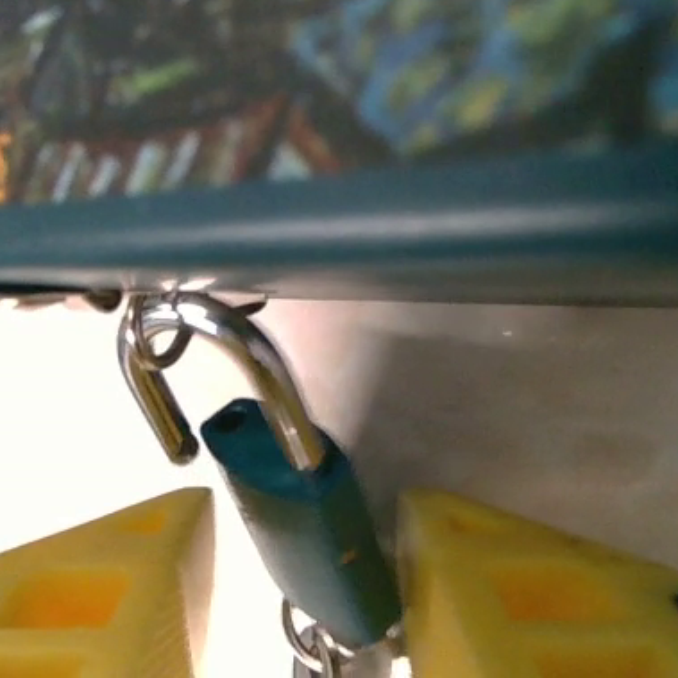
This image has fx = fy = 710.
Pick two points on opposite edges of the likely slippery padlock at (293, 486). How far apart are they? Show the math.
Physical span ≈ 3.4 cm
Endpoints: (250, 399), (372, 643)
Apparent span = √((372 − 250)² + (643 − 399)²) = 273 px
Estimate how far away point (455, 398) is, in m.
0.10
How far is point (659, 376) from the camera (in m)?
0.08
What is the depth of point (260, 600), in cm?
11.2
